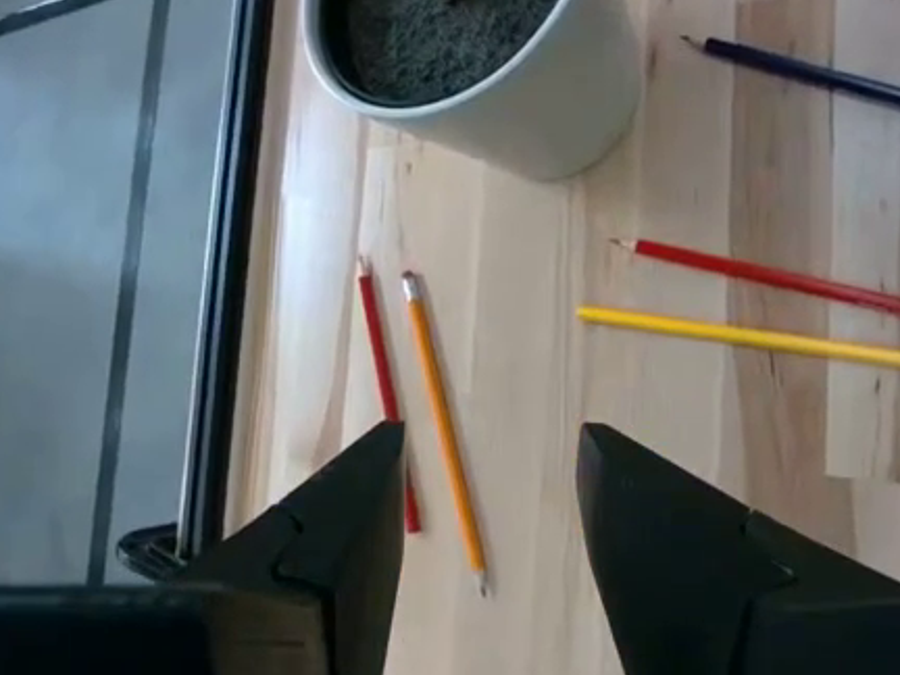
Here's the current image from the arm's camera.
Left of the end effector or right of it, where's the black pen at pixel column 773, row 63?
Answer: right
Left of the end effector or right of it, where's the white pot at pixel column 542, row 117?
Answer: right
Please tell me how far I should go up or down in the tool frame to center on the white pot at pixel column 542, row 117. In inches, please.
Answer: up 1.8 in
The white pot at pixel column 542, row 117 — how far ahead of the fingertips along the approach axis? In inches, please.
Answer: 8.0 in
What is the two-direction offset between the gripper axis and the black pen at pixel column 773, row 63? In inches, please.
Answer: right 5.9 in and up 2.8 in
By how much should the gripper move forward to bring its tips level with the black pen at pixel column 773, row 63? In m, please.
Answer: 0.253 m
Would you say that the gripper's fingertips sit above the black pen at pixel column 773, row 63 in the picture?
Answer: no
